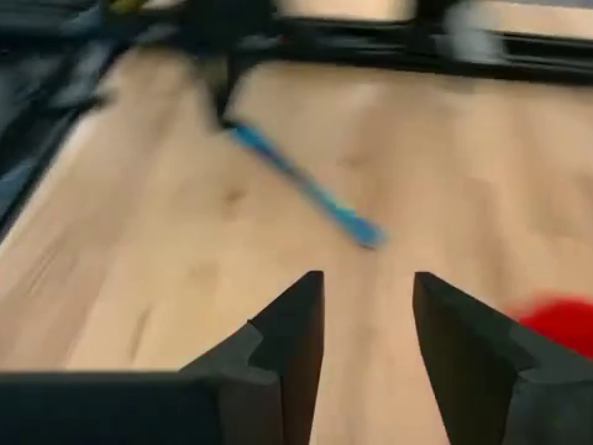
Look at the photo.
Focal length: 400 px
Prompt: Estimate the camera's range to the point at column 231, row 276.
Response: Around 0.326 m.

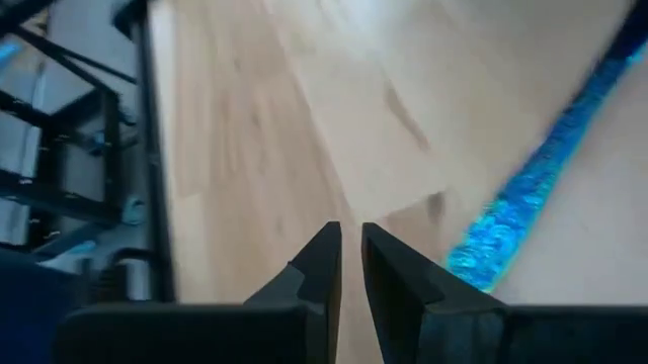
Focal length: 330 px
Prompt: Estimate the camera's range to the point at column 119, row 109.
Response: Around 1.714 m.

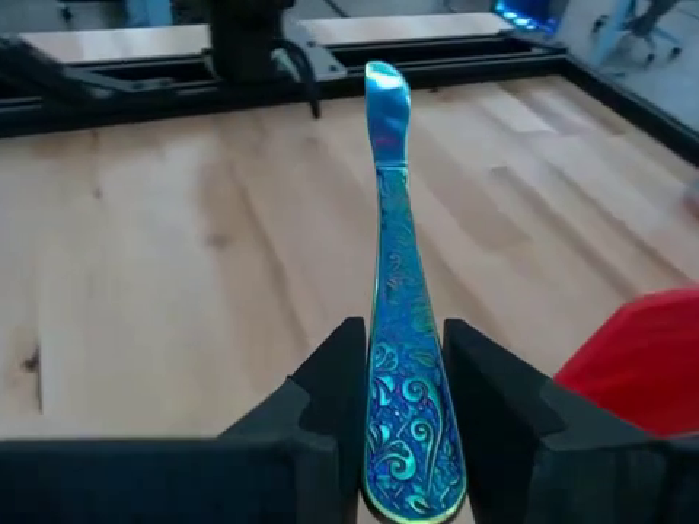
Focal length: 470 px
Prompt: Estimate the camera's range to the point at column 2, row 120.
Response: Around 0.343 m.

